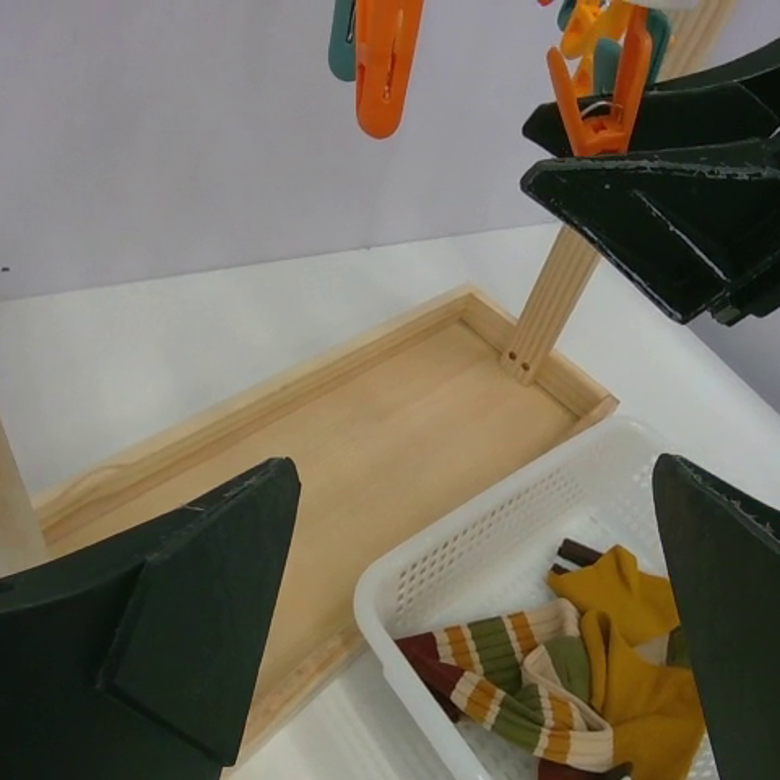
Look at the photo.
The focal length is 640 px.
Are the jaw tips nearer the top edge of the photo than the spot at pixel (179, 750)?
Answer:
yes
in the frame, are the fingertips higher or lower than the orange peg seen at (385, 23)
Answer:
lower
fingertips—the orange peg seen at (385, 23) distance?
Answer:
14.7 cm
